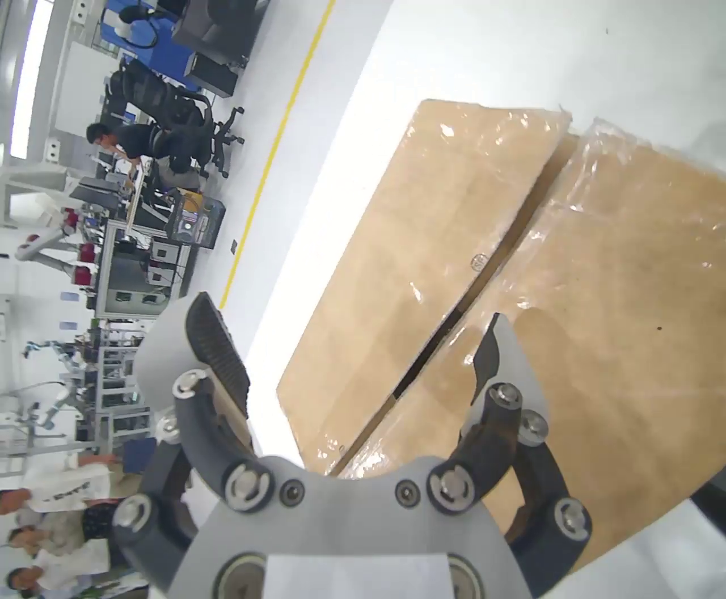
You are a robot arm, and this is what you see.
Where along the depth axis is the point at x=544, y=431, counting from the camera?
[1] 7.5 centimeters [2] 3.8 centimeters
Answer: [1] 7.5 centimeters
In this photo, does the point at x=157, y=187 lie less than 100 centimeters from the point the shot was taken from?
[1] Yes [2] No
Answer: [2] No
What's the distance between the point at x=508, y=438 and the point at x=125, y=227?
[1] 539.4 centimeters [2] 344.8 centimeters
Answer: [2] 344.8 centimeters
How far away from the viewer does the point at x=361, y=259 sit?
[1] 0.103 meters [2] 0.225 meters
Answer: [2] 0.225 meters
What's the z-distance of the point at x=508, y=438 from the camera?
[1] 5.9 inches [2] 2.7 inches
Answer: [2] 2.7 inches
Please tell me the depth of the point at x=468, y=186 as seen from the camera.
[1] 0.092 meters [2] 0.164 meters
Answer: [2] 0.164 meters
